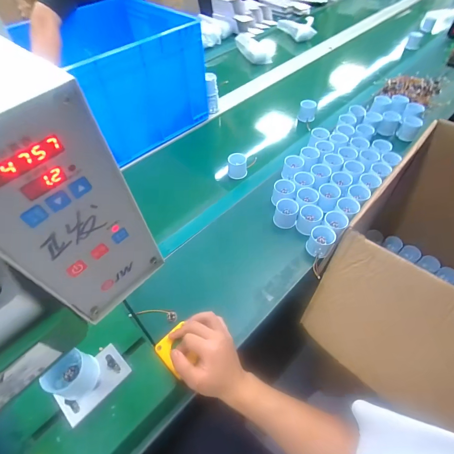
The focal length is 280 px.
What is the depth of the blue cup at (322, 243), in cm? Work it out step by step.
Edges: (328, 226), (313, 257)
True size ~ 7.6 cm
Size in the image = sqrt((328 - 313)**2 + (257 - 226)**2) = 34 px
Depth = focal length * true size / size in the image = 280 * 7.6 / 34 = 62.6 cm
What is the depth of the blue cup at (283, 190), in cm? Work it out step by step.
Edges: (275, 181), (275, 205)
True size ~ 5.8 cm
Size in the image = 205 - 181 = 24 px
Depth = focal length * true size / size in the image = 280 * 5.8 / 24 = 67.7 cm
